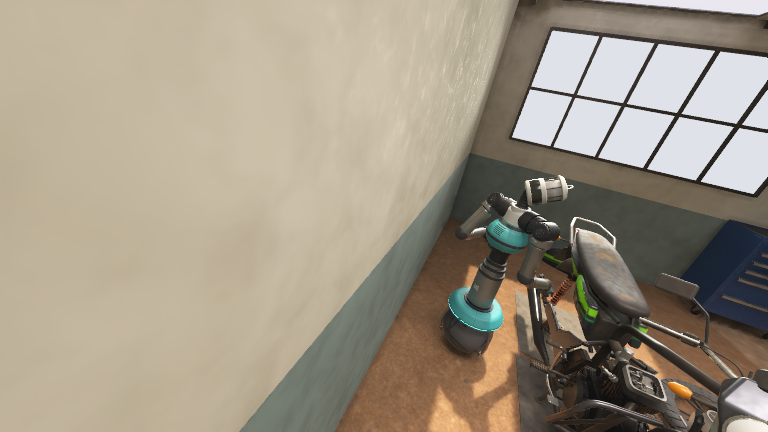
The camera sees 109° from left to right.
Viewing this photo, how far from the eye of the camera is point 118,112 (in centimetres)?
20.6

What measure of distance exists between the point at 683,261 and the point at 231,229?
4.503m

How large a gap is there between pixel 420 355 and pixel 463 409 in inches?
15.06

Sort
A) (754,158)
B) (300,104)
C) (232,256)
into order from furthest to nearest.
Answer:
(754,158) > (300,104) > (232,256)

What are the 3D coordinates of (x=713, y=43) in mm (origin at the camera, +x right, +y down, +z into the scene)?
(2933, -1536, 2449)

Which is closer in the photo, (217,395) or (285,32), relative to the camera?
(285,32)

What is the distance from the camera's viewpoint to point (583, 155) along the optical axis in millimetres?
3080

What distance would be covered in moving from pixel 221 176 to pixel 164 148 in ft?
0.214

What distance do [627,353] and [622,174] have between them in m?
2.504

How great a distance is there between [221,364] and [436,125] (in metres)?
1.125

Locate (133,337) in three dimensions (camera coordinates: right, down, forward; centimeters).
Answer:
(-24.8, 12.0, 27.3)

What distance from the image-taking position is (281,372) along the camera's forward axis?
605 mm

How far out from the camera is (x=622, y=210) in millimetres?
3137

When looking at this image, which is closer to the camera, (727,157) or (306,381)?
(306,381)

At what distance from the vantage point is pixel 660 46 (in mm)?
2577

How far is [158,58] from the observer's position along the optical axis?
0.712 feet

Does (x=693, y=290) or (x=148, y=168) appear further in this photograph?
(x=693, y=290)

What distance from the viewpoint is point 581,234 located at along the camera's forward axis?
1961 millimetres

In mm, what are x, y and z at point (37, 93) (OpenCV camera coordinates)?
(-211, -75, 168)

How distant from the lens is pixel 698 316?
113.05 inches

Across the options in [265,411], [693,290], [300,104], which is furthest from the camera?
[693,290]

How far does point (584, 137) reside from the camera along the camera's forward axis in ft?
9.969

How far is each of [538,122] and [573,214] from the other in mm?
1195
